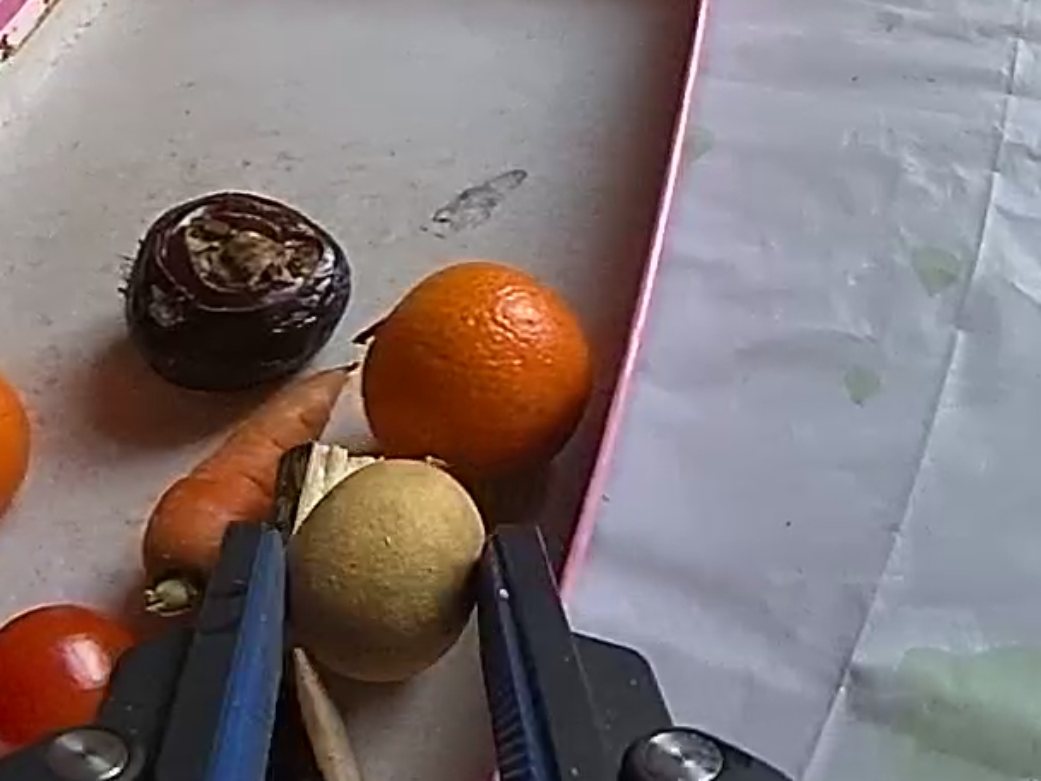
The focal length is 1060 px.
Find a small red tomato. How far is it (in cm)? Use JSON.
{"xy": [47, 670], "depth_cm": 15.1}
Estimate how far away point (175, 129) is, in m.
0.268
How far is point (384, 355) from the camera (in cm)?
17.3
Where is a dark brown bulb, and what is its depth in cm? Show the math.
Location: (235, 286)
Opposite edges: (126, 300), (349, 278)
Apparent size = √((349 - 126)² + (300 - 278)²) = 224 px
True size ≈ 4.4 cm
Distance = focal length · true size / apparent size = 1060 · 4.4 / 224 = 20.8 cm
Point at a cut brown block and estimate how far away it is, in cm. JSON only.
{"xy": [319, 771], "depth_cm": 12.7}
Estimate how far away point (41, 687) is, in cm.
15.0
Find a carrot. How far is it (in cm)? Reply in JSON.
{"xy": [235, 475], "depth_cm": 17.9}
